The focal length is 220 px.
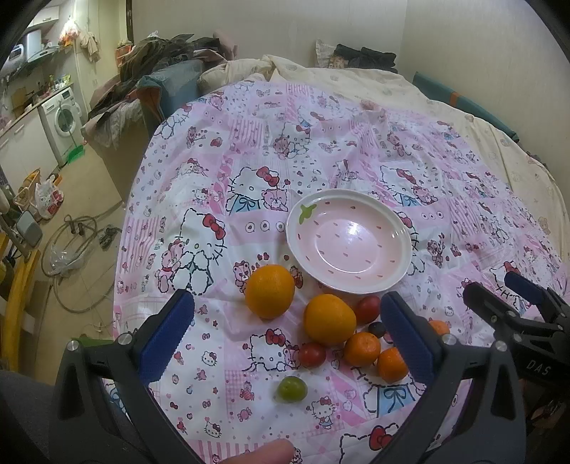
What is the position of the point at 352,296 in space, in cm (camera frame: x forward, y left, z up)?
(27.2, -8.8, -8.8)

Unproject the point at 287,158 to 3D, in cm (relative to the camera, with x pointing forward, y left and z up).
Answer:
(46.8, -0.3, 15.5)

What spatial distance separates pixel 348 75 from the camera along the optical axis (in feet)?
3.46

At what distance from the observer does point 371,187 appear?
42.1cm

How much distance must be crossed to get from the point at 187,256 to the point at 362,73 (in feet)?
4.57

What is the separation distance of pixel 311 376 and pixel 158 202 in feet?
1.19

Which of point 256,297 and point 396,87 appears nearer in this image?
point 256,297

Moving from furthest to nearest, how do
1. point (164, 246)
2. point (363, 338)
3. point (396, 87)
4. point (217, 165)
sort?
point (396, 87) → point (217, 165) → point (164, 246) → point (363, 338)

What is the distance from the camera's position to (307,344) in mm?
222

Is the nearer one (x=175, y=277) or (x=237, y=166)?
(x=175, y=277)

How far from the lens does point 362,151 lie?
1.658 ft

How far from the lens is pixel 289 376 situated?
0.19 metres

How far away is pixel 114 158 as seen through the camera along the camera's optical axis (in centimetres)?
61.3

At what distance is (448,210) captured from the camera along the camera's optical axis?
1.221ft

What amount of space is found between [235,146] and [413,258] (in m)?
0.43

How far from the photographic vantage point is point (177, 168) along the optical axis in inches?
15.32

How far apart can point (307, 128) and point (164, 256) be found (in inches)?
18.66

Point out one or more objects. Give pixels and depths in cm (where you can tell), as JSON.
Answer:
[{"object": "washing machine", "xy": [64, 116]}, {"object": "green fruit", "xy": [292, 389], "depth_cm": 17.4}, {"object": "empty pink strawberry plate", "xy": [347, 243], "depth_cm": 33.8}]
